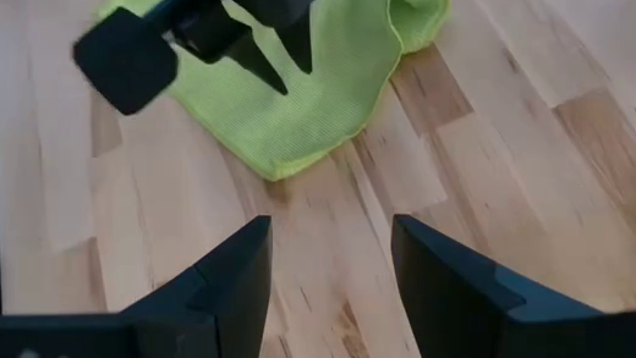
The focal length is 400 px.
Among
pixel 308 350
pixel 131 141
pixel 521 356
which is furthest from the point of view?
pixel 131 141

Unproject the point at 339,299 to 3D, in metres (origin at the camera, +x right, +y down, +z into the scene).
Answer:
(0.014, 0.080, 0.267)

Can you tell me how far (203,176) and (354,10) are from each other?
171 mm

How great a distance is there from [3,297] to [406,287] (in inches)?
14.11

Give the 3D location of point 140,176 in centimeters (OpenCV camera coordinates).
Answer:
(-14.8, -0.2, 31.9)

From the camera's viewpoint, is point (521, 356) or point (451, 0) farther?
point (451, 0)

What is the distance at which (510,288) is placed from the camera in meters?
0.067

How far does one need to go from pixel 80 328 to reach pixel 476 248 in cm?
25.9

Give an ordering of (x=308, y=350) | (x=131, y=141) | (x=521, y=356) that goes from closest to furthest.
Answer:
(x=521, y=356), (x=308, y=350), (x=131, y=141)

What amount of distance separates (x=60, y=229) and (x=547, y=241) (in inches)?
14.22

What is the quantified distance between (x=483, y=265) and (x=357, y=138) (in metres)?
0.224

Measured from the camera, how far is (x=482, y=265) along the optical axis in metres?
0.076

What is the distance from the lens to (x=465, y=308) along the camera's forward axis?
0.071 meters

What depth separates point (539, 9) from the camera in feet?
0.971

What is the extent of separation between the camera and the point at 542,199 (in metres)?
0.260

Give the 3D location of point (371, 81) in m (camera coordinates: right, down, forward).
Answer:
(0.038, -0.072, 0.290)

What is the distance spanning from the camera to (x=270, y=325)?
268 mm

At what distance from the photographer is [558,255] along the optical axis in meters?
0.247

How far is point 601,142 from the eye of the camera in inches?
10.24

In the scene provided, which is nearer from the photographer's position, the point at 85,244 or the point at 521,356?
the point at 521,356

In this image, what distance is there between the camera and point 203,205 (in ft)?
0.992

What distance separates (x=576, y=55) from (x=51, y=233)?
42.5 centimetres

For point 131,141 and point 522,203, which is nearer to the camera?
point 522,203
